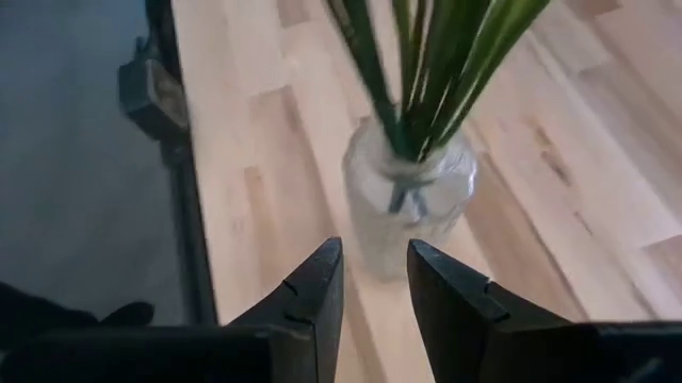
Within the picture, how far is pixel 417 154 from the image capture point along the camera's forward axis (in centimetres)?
11.6

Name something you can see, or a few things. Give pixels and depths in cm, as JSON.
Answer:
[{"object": "vase", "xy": [410, 197], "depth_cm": 12.8}]

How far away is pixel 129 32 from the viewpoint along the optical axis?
35.1cm

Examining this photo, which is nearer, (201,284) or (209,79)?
(201,284)

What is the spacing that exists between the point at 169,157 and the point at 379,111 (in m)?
0.24

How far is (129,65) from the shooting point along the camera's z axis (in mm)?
258

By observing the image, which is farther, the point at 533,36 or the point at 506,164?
the point at 533,36

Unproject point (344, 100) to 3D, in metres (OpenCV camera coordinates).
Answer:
(-0.003, -0.078, 0.295)

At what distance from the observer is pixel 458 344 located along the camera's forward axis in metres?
0.07

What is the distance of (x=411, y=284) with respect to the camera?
9.7 centimetres

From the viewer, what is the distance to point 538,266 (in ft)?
0.75

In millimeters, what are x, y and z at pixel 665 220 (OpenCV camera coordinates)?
(216, 20, 232)

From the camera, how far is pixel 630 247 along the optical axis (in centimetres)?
22.8

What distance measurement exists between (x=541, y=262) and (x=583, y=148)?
98mm

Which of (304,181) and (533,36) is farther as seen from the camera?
(533,36)

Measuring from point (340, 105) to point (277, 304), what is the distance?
0.25 m

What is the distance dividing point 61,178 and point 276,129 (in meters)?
0.19

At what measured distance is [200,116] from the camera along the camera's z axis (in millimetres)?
302
